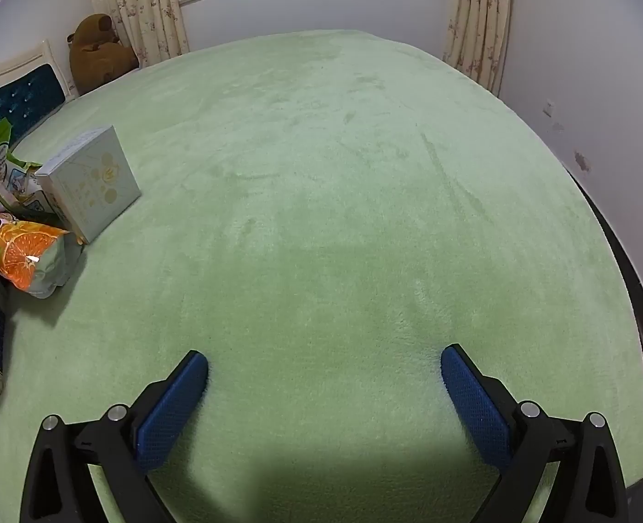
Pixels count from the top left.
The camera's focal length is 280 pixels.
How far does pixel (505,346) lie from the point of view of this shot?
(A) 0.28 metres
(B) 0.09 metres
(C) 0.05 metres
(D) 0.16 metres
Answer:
(B) 0.09 metres
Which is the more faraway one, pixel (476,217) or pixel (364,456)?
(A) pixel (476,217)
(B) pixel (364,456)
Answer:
(A) pixel (476,217)
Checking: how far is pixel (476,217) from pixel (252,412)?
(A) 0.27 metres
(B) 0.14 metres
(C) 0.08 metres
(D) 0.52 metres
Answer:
(B) 0.14 metres
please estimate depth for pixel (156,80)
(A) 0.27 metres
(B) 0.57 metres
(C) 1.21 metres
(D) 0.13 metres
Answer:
(B) 0.57 metres
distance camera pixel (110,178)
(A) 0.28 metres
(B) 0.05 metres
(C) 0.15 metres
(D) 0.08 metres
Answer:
(C) 0.15 metres
